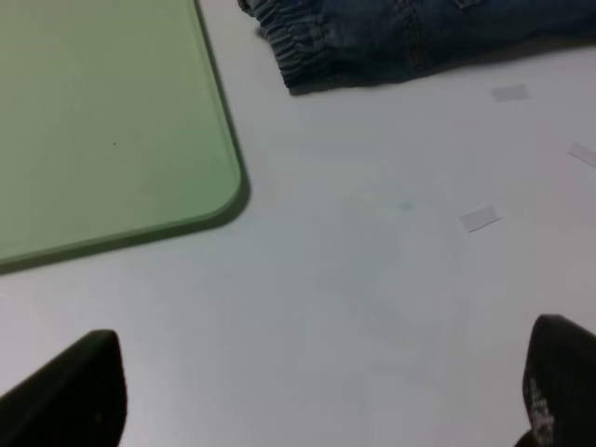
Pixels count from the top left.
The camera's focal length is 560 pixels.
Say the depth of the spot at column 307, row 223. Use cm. roughly 39.8 cm
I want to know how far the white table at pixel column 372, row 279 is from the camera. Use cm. roughly 37.7 cm
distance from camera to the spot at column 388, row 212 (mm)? roughly 404 mm
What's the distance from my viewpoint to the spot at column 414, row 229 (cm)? roughly 39.8 cm
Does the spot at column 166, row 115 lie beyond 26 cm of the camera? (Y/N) Y
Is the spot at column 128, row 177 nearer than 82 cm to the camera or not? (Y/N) Y
